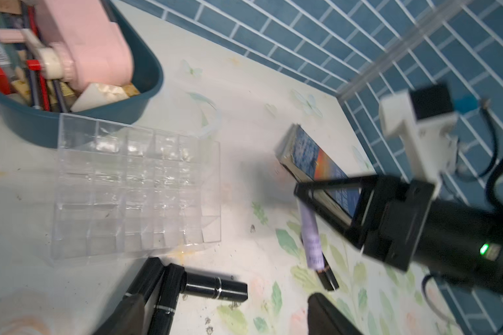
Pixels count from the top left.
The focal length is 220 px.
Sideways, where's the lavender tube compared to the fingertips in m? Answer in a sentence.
I need to move sideways to line up with the lavender tube, and the move is 0.082 meters right.
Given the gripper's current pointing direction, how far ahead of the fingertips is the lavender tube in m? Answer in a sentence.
For the fingertips to be even with the lavender tube, the arm must advance 0.096 meters.
